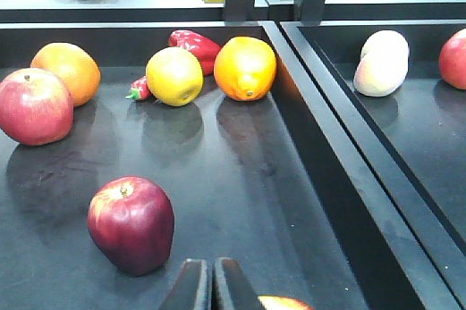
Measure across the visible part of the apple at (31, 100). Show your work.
Physical size ≈ 9.3 cm
Endpoints: (23, 69), (42, 143)
Size in the image = √((42 − 23)² + (143 − 69)²) = 76 px
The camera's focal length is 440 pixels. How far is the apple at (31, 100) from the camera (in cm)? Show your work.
Depth = focal length × physical size ÷ size in the image = 440 × 9.3 ÷ 76 = 53.8 cm
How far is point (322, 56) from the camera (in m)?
0.73
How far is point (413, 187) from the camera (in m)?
0.41
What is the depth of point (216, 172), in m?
0.54
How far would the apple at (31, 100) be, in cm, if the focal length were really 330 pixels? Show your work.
Depth = focal length × physical size ÷ size in the image = 330 × 9.3 ÷ 76 = 40.4 cm
